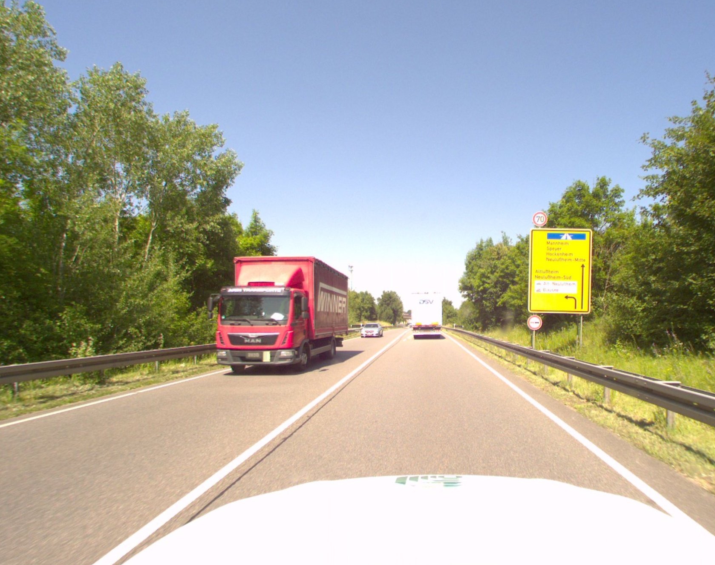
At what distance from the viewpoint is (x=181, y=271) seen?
22134mm

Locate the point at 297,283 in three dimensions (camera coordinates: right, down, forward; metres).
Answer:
(-1.82, 0.07, 13.91)

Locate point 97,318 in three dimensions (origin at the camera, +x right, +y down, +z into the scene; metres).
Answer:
(-9.16, 1.40, 16.56)

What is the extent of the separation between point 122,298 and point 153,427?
10.1 meters

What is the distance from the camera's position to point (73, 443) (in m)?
5.63

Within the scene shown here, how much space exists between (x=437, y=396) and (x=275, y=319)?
6.63 meters

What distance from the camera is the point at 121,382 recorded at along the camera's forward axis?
35.7ft

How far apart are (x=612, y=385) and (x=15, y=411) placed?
9792mm

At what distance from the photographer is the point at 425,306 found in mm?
33808

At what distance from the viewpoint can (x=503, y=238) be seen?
52.7 m

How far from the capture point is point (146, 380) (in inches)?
436

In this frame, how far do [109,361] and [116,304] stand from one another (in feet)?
19.7

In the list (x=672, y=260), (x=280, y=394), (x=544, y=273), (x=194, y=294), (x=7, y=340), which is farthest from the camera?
(x=194, y=294)

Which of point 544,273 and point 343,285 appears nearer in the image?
point 544,273

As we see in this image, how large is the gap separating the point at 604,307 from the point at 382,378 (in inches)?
563

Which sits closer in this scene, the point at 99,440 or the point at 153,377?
the point at 99,440

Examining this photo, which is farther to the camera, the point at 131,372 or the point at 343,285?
the point at 343,285

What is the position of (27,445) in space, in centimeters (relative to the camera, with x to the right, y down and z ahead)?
(-395, 199, 561)

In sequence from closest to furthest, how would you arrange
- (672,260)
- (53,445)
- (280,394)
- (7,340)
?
(53,445) → (280,394) → (672,260) → (7,340)

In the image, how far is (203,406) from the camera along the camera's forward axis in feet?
25.8

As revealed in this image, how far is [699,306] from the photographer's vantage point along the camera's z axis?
9857mm

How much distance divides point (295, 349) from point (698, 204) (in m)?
11.6

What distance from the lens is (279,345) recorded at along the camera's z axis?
13.0m
